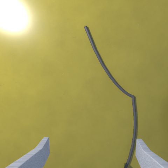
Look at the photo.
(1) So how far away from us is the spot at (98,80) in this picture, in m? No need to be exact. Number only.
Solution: 0.27
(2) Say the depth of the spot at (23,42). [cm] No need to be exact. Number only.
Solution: 26
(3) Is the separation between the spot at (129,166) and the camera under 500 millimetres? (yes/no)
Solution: yes
